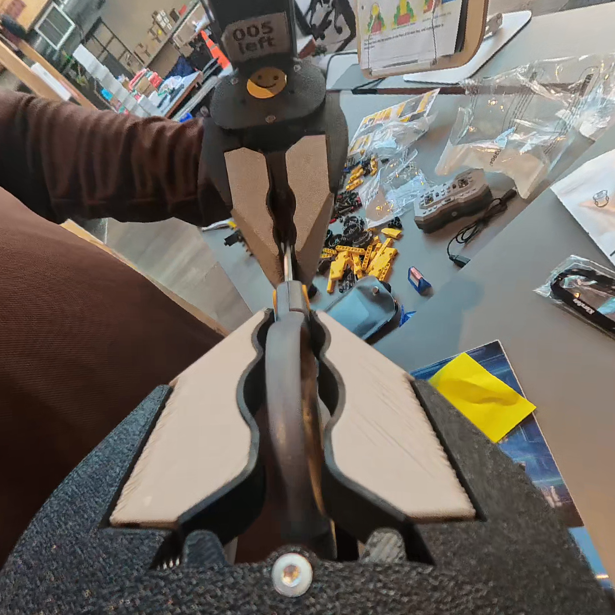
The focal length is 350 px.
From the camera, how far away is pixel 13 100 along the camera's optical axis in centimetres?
34.6

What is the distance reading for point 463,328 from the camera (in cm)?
34.8

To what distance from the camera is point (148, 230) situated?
14.658 feet

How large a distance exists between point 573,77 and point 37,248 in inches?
25.20

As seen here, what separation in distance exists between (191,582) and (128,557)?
14mm

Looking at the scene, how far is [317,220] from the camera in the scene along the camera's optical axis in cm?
20.5

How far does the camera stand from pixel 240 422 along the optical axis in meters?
0.079

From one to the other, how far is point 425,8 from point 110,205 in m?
0.670

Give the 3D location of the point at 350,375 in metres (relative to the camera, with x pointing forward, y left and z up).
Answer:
(0.097, -0.012, -0.020)

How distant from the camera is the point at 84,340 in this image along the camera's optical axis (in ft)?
0.746

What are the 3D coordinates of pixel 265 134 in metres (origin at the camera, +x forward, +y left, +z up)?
(0.234, 0.027, 0.105)

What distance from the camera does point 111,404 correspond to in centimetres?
22.1

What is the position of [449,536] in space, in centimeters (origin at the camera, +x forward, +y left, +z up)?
(5.7, -2.5, -4.0)

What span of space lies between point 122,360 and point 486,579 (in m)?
0.247

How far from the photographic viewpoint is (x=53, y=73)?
191.53 inches

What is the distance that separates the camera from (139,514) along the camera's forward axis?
0.058 metres

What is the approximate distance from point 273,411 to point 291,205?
16.7 centimetres
